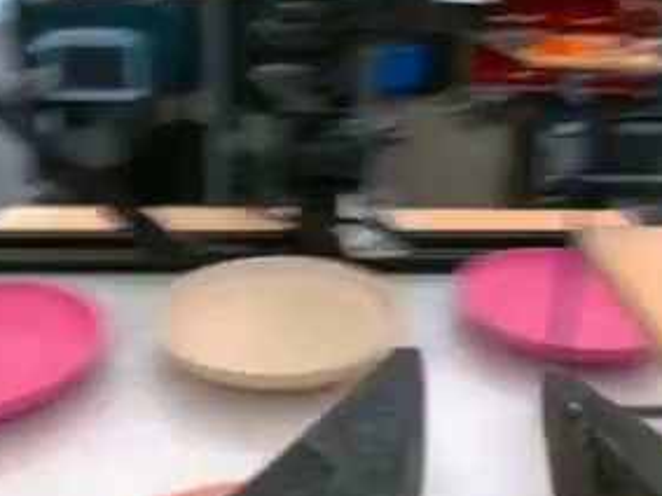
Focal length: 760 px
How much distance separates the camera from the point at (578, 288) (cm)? Approximately 65.5 cm
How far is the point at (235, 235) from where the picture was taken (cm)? Approximately 72.4 cm
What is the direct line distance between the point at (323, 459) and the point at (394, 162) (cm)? Approximately 325.7 cm
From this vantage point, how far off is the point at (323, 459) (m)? Approximately 0.072 m
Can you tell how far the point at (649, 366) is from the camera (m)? Approximately 0.558 m
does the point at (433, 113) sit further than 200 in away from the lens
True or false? False
